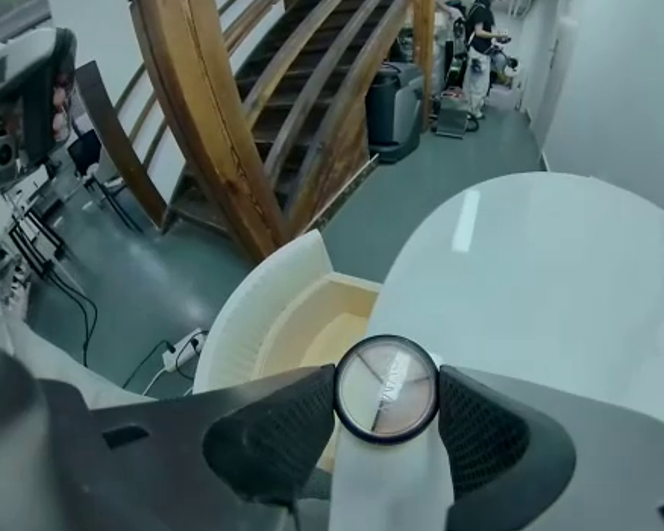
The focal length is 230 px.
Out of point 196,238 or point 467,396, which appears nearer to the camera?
point 467,396

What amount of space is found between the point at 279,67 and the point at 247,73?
1564 millimetres

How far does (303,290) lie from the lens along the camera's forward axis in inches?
12.77

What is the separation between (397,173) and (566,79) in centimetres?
164.1

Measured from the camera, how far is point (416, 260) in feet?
0.515

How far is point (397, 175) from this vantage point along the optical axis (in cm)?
155.6

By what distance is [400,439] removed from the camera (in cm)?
8.5

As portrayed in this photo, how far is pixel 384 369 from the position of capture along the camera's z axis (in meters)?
0.098

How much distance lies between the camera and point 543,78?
1.428 m

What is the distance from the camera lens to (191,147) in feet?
1.791

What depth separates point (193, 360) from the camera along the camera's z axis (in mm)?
961

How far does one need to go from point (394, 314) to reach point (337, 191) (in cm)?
131.8

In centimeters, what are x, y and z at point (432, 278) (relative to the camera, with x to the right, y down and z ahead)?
(6.8, 0.9, 14.4)

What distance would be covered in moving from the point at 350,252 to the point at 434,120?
1.767m

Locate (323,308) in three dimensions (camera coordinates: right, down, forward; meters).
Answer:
(-0.014, 0.066, 0.351)

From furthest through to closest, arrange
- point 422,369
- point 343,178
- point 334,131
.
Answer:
point 343,178
point 334,131
point 422,369

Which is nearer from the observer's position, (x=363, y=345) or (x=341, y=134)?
(x=363, y=345)

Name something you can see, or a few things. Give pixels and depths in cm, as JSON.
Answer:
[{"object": "makeup", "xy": [385, 392], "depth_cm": 9.4}]
